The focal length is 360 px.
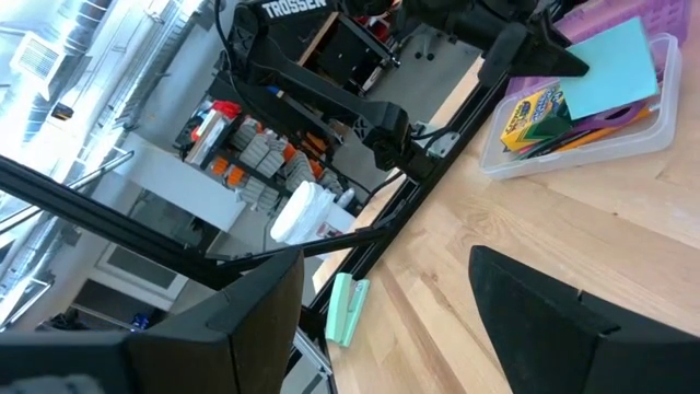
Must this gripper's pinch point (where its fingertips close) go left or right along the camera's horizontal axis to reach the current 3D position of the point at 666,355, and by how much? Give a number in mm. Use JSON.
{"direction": "right", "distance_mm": 31}

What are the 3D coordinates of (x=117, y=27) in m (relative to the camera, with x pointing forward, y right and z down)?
(3.892, -2.601, -1.903)

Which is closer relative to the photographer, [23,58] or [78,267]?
[23,58]

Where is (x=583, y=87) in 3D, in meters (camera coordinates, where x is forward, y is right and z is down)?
(0.382, 0.253, -0.122)

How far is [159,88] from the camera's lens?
186.88 inches

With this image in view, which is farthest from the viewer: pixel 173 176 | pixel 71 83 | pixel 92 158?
pixel 173 176

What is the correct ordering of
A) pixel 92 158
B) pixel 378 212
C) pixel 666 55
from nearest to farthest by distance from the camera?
pixel 666 55, pixel 378 212, pixel 92 158

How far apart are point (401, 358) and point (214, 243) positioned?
18.538ft

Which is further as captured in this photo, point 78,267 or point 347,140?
point 78,267

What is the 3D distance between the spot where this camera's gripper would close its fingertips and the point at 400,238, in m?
0.528

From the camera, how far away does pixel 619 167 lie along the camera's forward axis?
364mm

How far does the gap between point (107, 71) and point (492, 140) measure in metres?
4.778

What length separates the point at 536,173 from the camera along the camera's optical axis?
45.1cm

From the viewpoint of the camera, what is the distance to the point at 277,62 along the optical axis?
1.785 ft

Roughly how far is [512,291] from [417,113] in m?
3.044

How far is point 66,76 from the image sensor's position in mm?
3682

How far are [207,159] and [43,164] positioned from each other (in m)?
2.945

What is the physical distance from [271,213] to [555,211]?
2.492 m

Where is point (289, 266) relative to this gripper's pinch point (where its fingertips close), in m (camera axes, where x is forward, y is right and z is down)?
(-0.020, -0.026, -0.001)

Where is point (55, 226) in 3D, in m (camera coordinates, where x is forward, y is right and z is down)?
(4.530, -3.834, 0.347)

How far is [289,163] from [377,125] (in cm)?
243.0

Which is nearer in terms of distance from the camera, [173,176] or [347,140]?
[347,140]

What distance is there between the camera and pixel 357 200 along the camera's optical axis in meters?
2.862

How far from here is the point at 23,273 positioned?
4.465 meters

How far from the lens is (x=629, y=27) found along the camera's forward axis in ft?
1.114

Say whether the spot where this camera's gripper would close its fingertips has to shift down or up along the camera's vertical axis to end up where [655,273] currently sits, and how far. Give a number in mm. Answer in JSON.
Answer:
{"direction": "down", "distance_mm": 43}

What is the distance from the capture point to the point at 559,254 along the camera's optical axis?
367 millimetres
